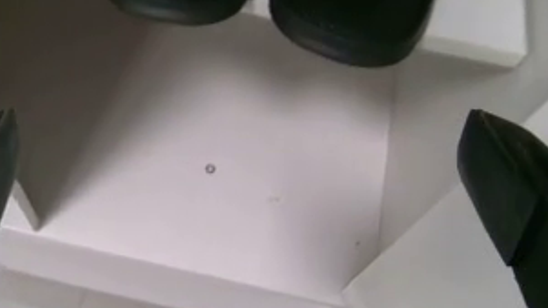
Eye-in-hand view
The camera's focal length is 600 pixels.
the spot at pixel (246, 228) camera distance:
393 mm
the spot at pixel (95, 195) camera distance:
389 mm
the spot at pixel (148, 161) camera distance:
405 mm
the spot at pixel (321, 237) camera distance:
397 mm
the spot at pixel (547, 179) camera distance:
107 mm
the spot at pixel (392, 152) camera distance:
415 mm
